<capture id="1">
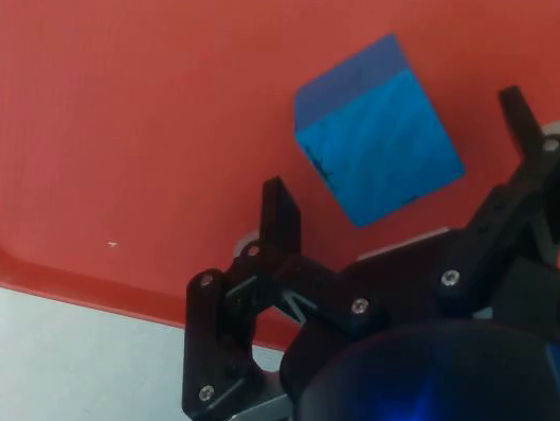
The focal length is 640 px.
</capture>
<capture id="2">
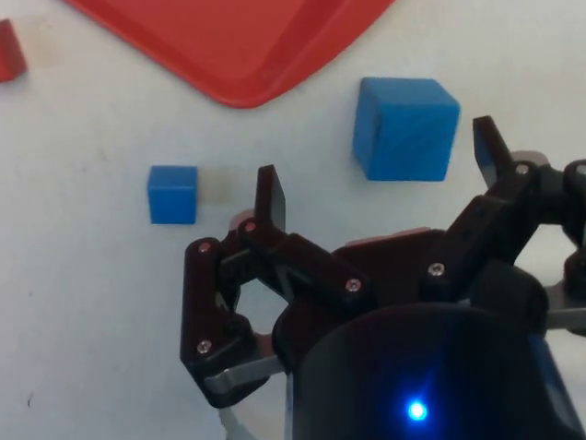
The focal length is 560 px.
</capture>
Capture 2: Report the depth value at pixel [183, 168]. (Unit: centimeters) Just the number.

37.3

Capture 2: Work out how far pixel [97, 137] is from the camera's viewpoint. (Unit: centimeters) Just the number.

35.9

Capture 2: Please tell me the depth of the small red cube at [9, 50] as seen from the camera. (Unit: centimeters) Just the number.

31.3

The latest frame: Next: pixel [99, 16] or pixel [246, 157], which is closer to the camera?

pixel [99, 16]

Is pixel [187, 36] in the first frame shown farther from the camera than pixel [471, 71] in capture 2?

nope

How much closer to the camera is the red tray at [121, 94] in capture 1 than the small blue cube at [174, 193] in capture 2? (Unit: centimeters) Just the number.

7.1

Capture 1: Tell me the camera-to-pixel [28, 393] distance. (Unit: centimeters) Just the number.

38.3

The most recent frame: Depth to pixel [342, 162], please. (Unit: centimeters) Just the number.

38.6

